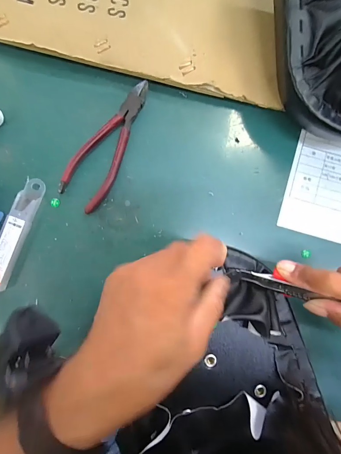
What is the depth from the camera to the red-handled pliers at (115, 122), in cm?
28.8
